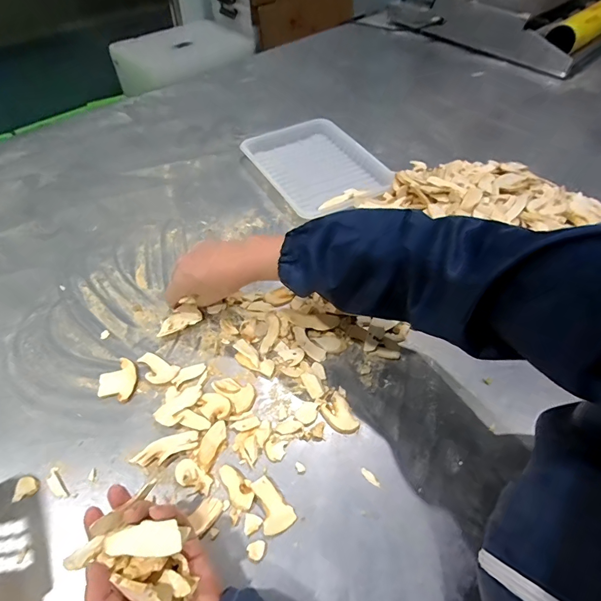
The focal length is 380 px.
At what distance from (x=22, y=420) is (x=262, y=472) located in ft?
0.884

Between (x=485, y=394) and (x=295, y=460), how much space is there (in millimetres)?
235

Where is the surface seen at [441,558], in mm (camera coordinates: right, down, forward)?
(128, 235, 347)

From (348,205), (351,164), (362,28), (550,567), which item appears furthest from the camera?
(362,28)

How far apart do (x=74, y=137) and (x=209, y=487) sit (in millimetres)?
734

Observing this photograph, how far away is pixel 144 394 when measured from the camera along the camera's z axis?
0.436m

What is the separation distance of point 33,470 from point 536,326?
0.474 meters

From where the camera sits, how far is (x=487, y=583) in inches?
9.89

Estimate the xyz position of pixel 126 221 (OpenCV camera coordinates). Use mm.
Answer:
(-286, -129, 627)

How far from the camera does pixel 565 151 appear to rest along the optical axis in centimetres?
83.9

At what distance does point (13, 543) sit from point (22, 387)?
0.531 ft

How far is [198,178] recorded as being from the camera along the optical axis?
0.705 meters

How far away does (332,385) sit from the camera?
446mm

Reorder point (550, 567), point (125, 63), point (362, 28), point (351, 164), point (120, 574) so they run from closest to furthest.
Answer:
point (550, 567) < point (120, 574) < point (351, 164) < point (362, 28) < point (125, 63)

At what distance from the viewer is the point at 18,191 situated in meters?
0.660

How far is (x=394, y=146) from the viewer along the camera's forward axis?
2.518ft

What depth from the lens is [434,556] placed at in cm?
34.8

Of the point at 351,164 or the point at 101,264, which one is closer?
the point at 101,264

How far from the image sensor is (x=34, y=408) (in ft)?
1.388

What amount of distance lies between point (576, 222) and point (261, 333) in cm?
54.6

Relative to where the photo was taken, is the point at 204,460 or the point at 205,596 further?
the point at 204,460

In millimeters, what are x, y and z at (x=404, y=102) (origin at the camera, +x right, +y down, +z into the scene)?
(248, -471, 907)
